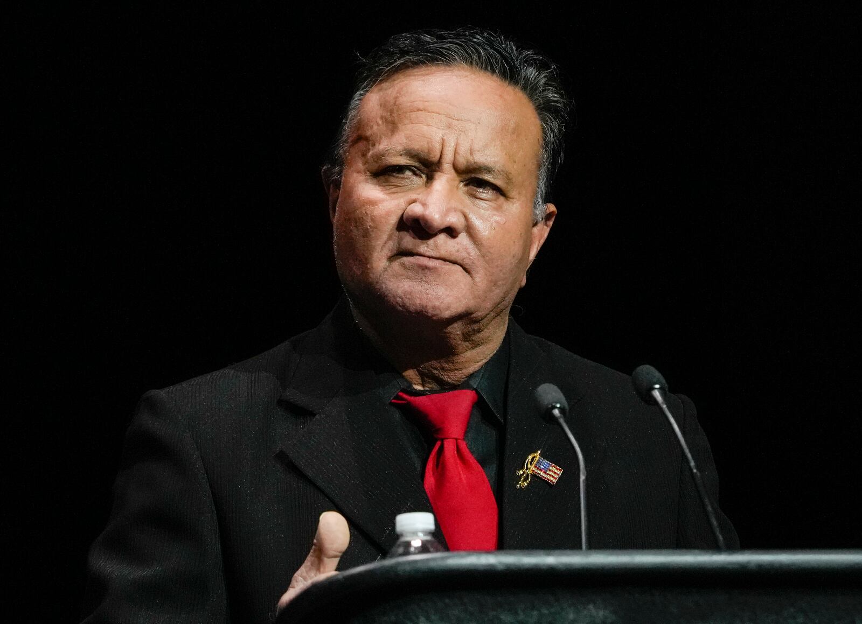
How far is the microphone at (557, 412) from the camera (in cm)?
393.4
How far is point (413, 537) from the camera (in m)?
3.819
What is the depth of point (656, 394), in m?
3.933
